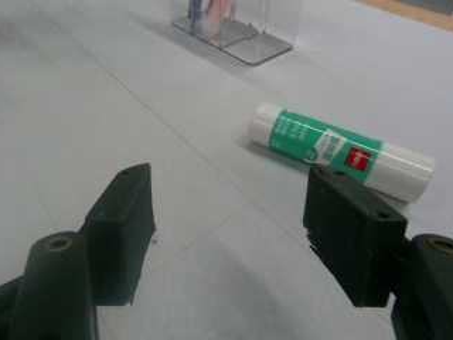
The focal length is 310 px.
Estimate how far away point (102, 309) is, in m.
0.133
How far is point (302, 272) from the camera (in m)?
0.142
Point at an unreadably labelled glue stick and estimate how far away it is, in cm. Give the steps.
Pixel: (392, 169)
Endpoints: (250, 123), (427, 182)
Span in the image = sqrt((427 - 250)^2 + (182 - 123)^2) = 187 px
True span: about 9.5 cm
Depth = focal length * true span / span in the image = 310 * 9.5 / 187 = 15.7 cm
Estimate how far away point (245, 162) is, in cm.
19.0
